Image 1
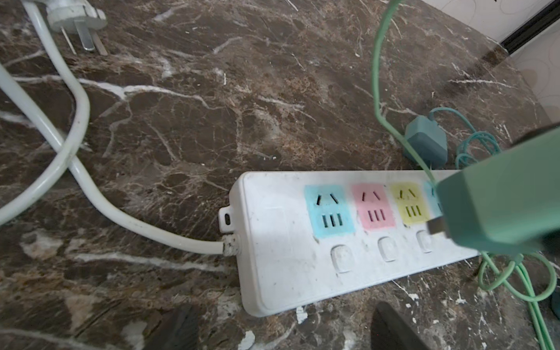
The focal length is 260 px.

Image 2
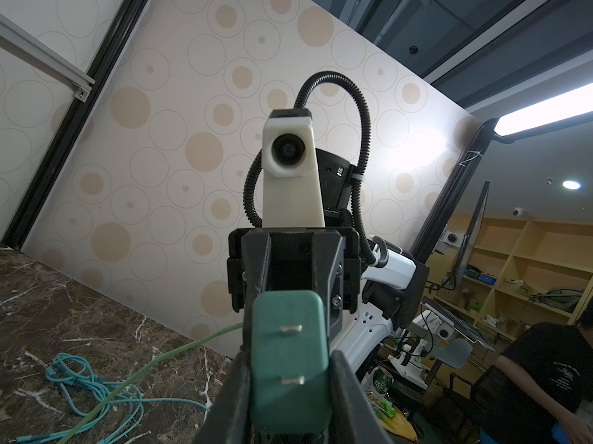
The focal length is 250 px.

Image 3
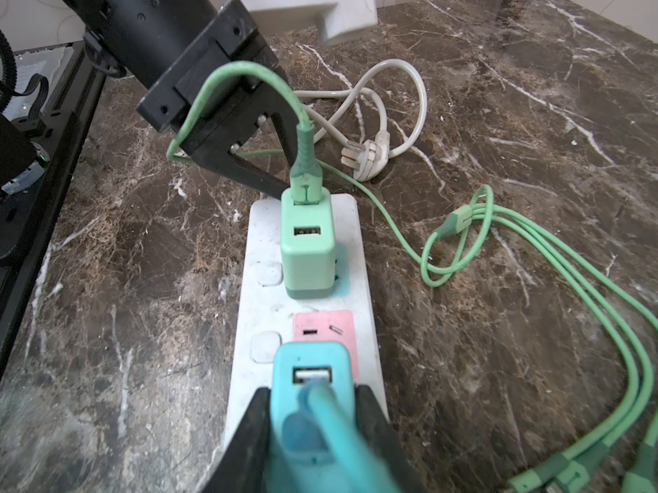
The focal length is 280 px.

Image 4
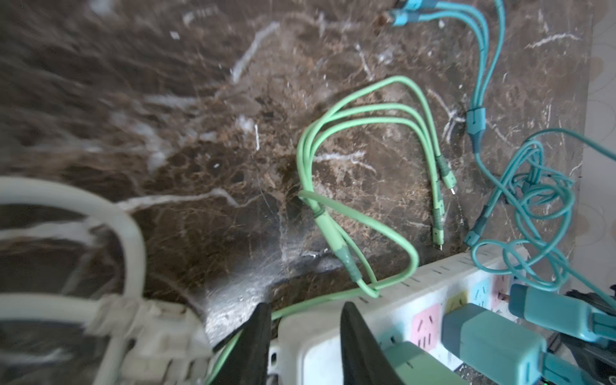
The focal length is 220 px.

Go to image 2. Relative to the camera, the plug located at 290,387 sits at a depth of 3.3 inches.
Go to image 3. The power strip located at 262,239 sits 7.2 inches from the camera.
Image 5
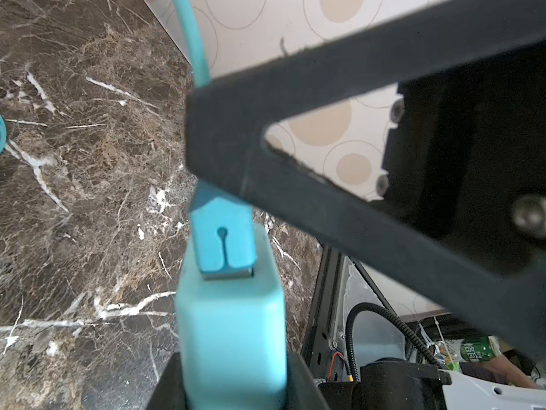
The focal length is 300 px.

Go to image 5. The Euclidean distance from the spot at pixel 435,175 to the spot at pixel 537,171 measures 1.0 inches.
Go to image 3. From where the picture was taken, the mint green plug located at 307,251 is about 5.0 inches away.
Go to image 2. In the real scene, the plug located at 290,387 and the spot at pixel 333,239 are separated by 3.8 inches, point to point.
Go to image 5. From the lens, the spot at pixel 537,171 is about 2.4 inches away.
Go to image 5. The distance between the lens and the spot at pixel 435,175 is 3.3 inches.
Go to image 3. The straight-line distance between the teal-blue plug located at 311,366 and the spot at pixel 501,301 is 6.4 inches.
